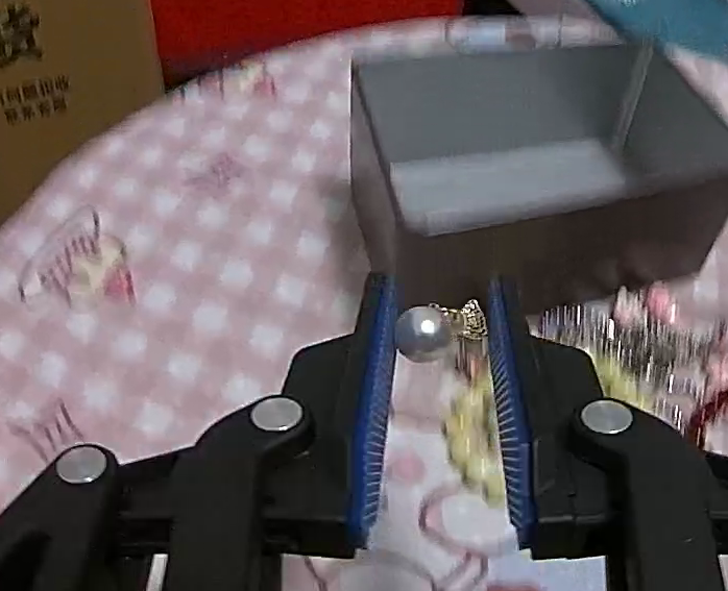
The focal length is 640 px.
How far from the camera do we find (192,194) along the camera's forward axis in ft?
0.941

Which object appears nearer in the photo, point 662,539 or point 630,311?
point 662,539

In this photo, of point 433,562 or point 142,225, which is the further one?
point 142,225

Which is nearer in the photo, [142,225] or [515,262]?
[515,262]

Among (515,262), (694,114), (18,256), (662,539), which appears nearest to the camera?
(662,539)

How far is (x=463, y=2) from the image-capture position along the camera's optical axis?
1481mm

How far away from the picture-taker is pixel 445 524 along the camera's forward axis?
0.201 meters

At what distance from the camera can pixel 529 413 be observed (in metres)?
0.083

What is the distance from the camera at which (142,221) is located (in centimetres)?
27.7

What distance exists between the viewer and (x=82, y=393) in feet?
0.738

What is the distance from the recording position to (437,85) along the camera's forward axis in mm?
259

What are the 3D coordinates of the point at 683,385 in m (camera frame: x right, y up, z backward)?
(0.120, -0.040, -0.227)

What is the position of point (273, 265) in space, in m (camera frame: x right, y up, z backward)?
(-0.037, 0.012, -0.265)

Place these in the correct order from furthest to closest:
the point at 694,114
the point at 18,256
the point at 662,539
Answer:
the point at 18,256 > the point at 694,114 > the point at 662,539

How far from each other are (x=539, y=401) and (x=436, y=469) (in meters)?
0.136

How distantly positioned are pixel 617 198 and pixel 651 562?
0.166m

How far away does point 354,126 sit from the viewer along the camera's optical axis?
24.7 centimetres

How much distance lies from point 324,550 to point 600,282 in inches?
7.68

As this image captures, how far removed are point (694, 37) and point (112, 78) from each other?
995mm

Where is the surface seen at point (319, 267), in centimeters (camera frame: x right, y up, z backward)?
(-1.8, 1.1, -26.5)

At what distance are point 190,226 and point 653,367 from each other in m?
0.200

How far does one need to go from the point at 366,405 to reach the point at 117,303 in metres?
0.191

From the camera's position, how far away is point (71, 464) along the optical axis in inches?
2.89
